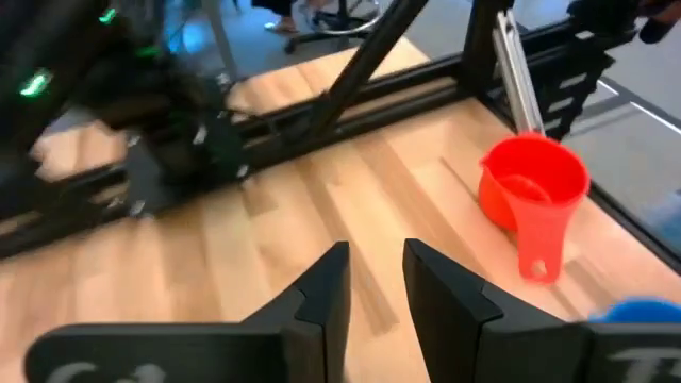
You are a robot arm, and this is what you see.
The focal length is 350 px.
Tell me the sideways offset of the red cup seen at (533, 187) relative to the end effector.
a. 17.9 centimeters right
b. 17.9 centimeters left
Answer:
a
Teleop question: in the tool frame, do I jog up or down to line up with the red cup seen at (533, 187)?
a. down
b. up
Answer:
a
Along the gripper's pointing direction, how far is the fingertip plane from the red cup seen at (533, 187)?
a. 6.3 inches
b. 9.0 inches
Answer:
b
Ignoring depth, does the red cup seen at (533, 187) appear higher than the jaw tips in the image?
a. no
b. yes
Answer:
b
